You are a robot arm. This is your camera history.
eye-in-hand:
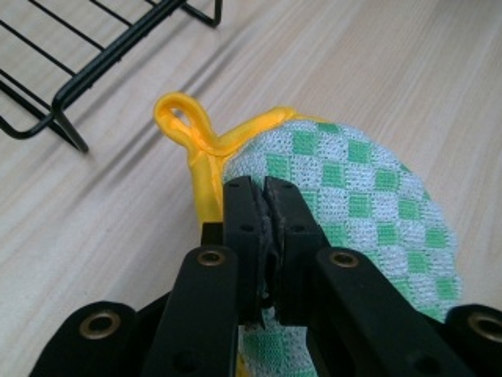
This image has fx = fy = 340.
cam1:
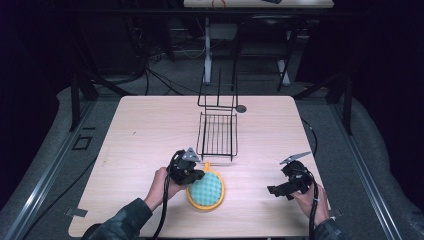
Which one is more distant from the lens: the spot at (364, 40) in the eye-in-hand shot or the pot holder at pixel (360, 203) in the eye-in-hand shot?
spot at (364, 40) in the eye-in-hand shot

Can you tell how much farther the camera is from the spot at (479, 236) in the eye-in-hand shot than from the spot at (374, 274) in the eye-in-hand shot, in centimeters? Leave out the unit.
10.7

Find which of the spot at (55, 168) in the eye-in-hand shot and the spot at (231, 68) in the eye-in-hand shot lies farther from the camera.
spot at (231, 68) in the eye-in-hand shot

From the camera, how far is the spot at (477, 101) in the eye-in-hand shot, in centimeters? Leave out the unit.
20.7

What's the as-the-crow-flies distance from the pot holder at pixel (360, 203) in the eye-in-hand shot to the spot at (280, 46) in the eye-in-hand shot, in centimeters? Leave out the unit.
11.4

